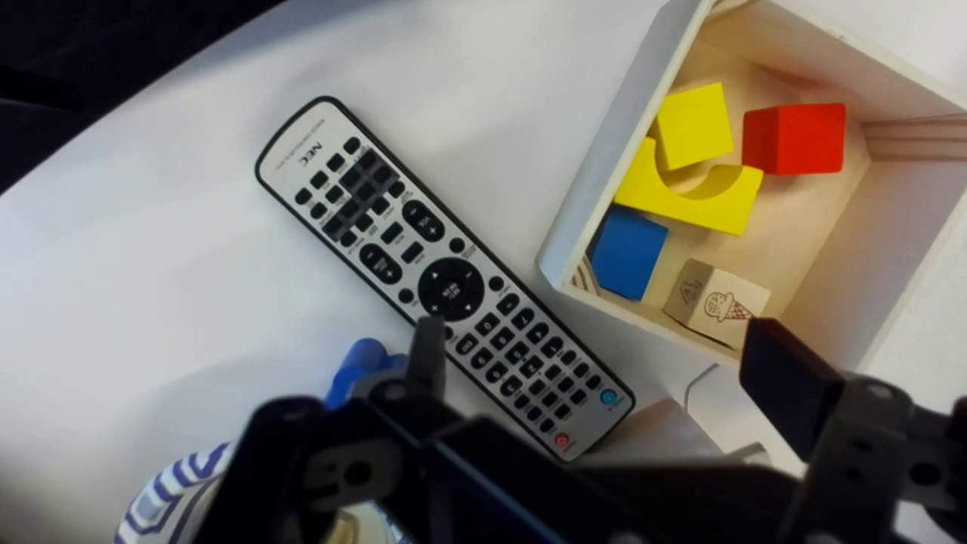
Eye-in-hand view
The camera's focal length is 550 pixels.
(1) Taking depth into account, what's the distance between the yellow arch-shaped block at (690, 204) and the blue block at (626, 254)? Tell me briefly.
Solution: Around 36 mm.
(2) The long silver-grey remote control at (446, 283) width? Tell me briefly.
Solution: The long silver-grey remote control at (446, 283): about 47 mm.
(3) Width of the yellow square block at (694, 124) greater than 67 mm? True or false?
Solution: False.
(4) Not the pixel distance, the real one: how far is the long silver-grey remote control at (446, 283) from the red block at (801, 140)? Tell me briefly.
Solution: That's roughly 166 mm.
